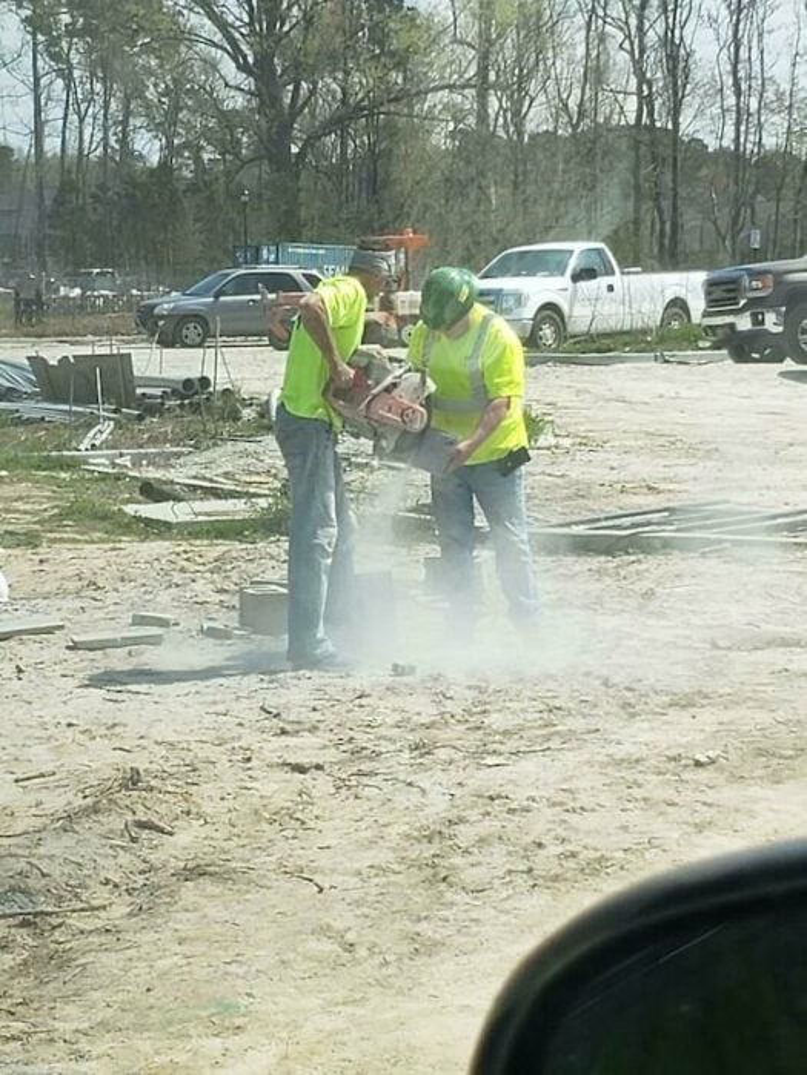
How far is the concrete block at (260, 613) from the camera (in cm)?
959.4
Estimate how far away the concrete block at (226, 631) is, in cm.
964.1
